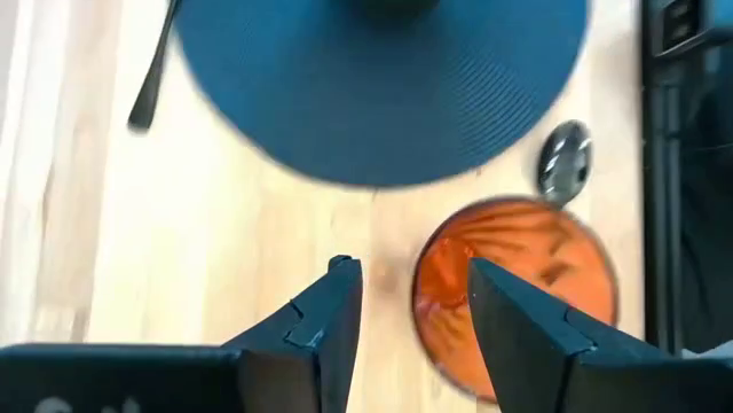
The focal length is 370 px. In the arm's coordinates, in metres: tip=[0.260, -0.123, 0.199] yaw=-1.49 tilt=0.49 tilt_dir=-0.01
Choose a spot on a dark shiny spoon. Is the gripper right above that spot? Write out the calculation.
Dark shiny spoon: pixel (564, 168)
Going straight down, the gripper lands at: (371, 266)
Gap right in the picture ≈ 0.170 m
Gap up in the picture ≈ 0.085 m
Picture right, in the arm's axes = (cos(yaw), sin(yaw)) = (cos(-1.49), sin(-1.49)) = (0.081, -0.997)
Picture up, in the arm's axes = (-sin(yaw), cos(yaw)) = (0.997, 0.081)
Move = gap right * picture right + gap up * picture up = 0.170 * (0.081, -0.997) + 0.085 * (0.997, 0.081) = (0.099, -0.163) m
Goal = tip + move = (0.260, -0.123) + (0.099, -0.163) = (0.359, -0.286) m
Length of the move = sqrt(0.099^2 + (-0.163)^2) = 0.191 m
Lined up (within 0.02 m)? 0.191 >= 0.02, so no
